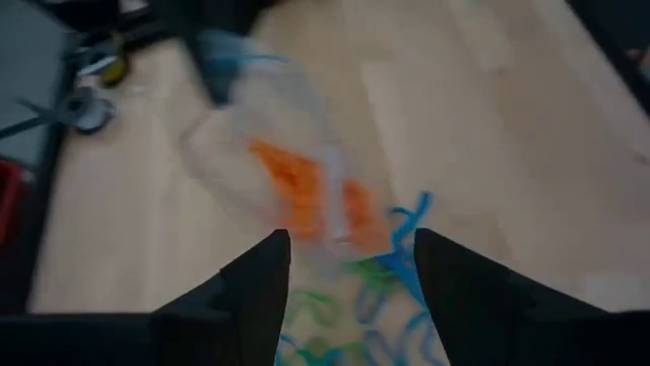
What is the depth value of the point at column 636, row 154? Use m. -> Estimated at 0.301 m.
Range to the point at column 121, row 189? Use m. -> About 0.442 m.
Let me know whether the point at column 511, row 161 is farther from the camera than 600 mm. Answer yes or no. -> no
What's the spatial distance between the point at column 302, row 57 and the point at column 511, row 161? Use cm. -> My estimate is 29.3 cm.
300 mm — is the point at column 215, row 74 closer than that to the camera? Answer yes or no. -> yes
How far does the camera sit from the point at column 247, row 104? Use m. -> Around 0.443 m.
